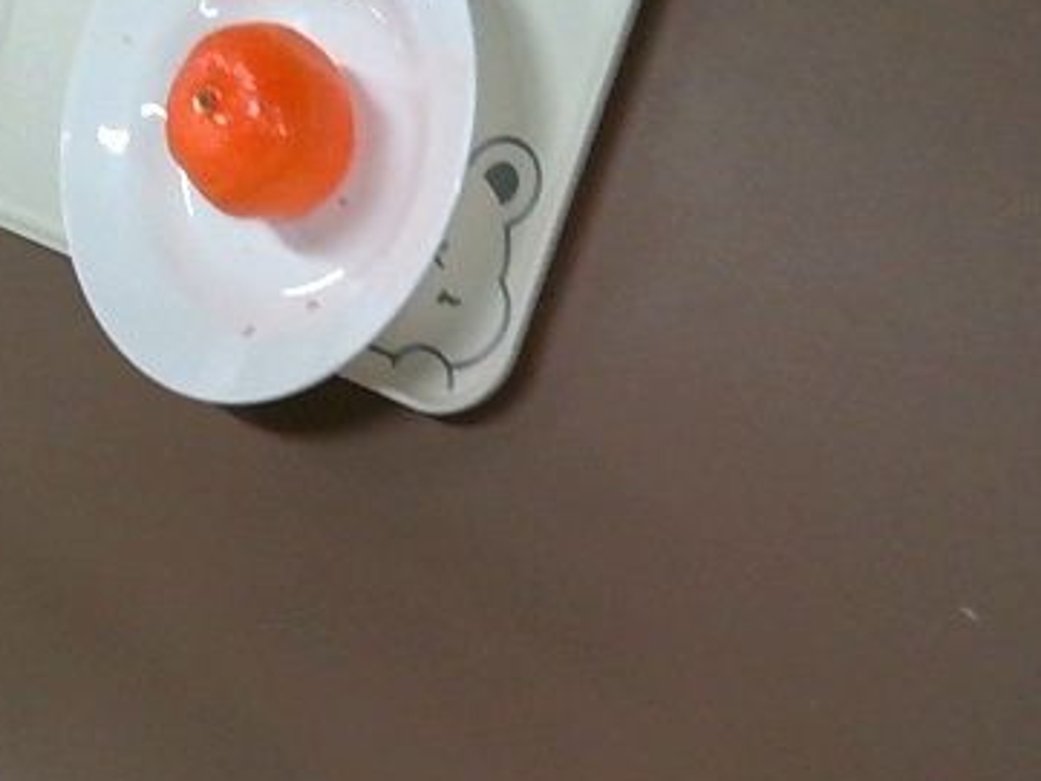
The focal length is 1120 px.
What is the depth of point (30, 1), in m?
0.58
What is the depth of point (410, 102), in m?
0.45
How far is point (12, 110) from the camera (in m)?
0.58
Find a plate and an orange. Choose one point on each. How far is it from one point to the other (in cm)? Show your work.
Plate: at (237, 309), depth ≈ 49.1 cm
Orange: at (263, 122), depth ≈ 42.9 cm
Offset across the image ≈ 6.4 cm
Depth offset = 49.1 − 42.9 = 6.2 cm
Distance = √(offset across the image² + depth offset²) = √(6.4² + 6.2²) = 8.9 cm
